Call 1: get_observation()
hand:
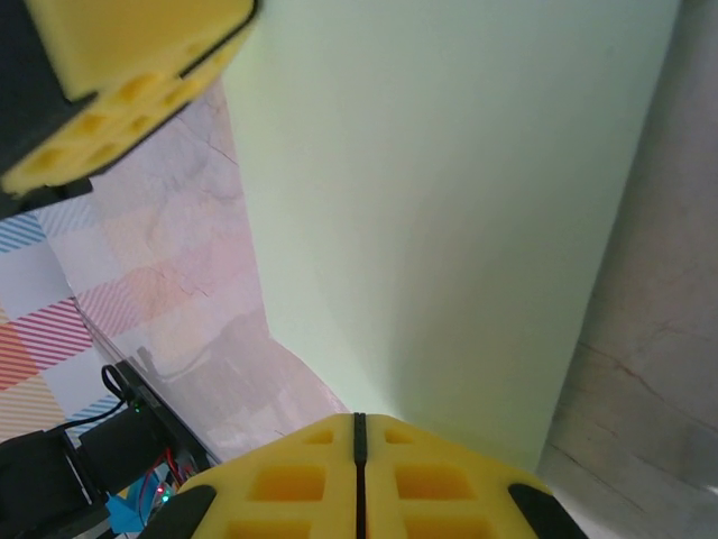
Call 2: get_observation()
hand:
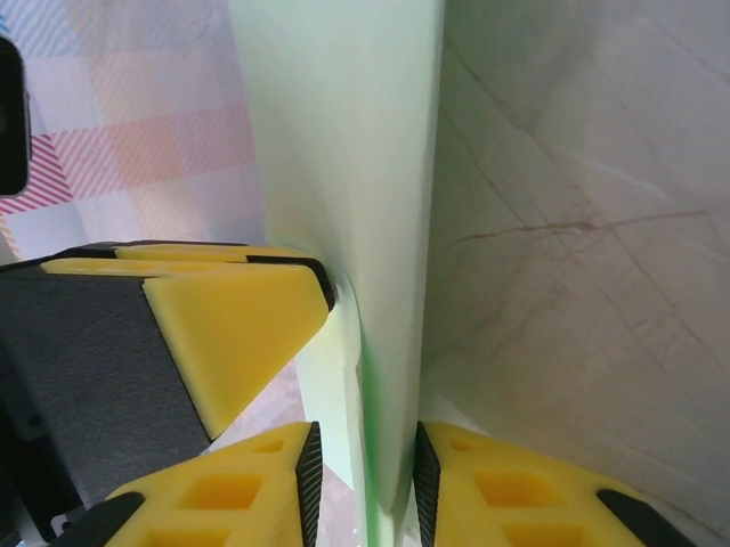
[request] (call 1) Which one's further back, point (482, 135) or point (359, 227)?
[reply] Point (359, 227).
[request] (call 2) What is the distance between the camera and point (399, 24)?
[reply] 74 mm.
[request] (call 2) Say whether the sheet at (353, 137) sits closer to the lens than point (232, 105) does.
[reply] Yep.
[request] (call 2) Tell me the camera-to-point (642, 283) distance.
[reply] 61 mm.
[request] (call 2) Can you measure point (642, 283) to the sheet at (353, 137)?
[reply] 59 mm.
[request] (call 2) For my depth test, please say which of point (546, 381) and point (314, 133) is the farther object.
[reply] Point (314, 133).
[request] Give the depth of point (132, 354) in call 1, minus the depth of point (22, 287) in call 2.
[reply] 328 mm.
